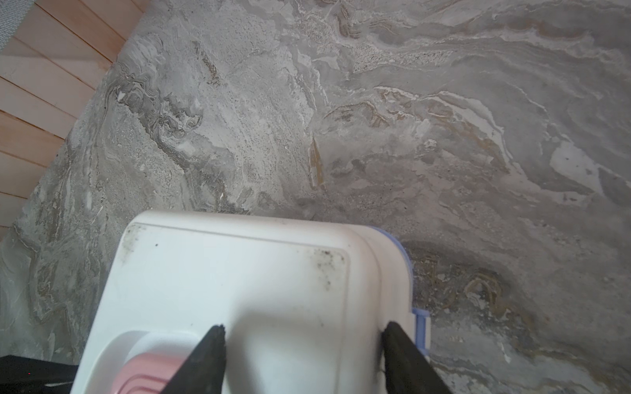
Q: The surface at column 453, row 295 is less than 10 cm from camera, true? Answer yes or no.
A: No.
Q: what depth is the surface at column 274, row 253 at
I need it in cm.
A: 9.9
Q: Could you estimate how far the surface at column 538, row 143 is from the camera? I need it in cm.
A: 19.6
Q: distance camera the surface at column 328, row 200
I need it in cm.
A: 24.1
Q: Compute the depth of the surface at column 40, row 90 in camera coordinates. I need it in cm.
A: 47.4
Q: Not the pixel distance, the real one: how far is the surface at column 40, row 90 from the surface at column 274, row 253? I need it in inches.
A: 26.8
